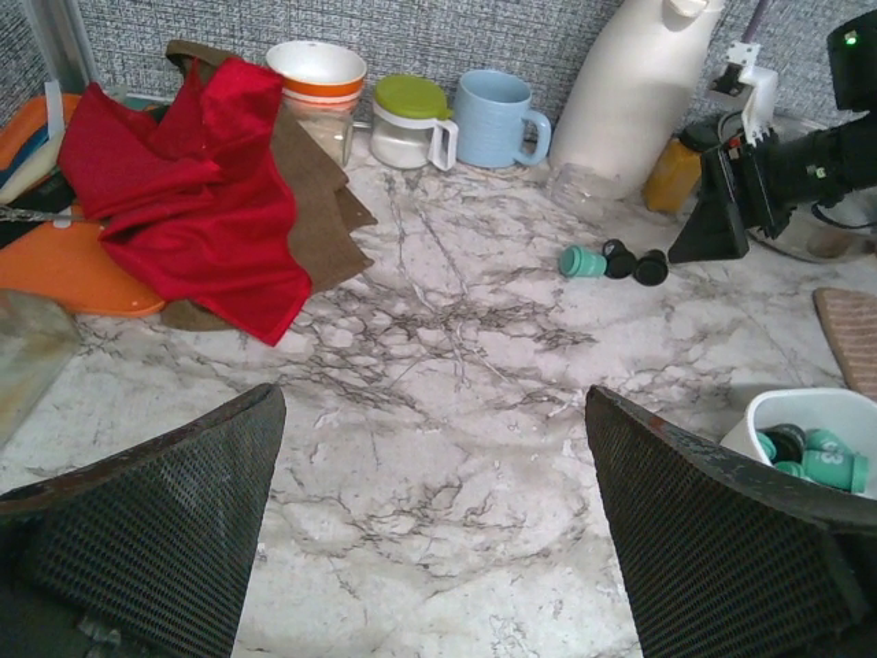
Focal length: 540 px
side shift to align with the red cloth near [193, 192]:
21.7 centimeters to the left
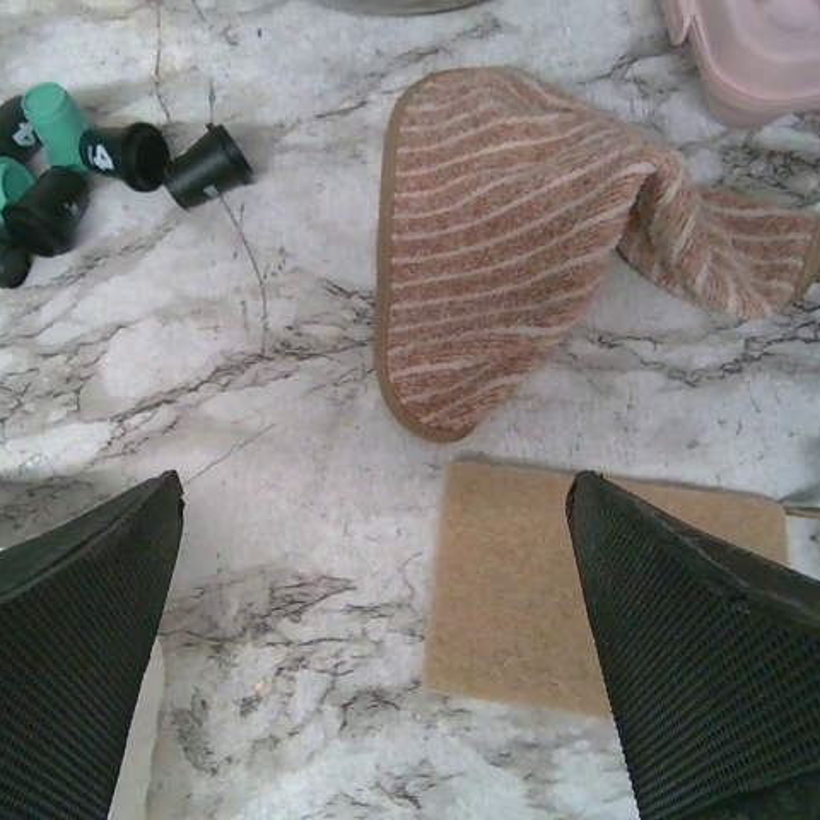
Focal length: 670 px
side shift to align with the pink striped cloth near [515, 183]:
6.5 centimeters to the right
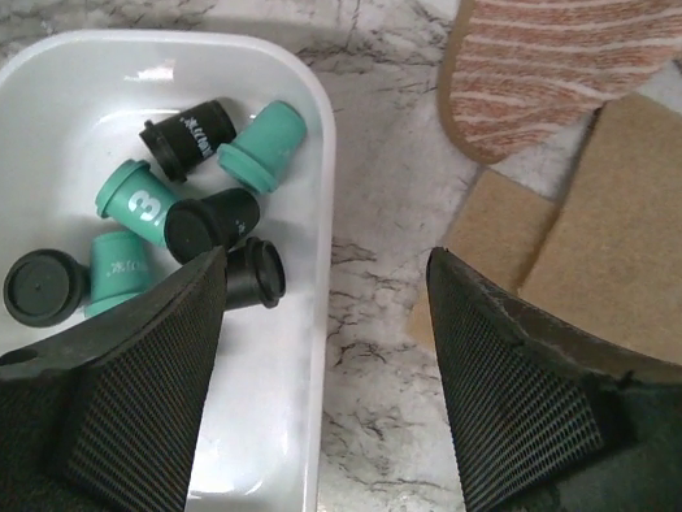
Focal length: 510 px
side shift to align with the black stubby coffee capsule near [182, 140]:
7.1 centimeters to the left
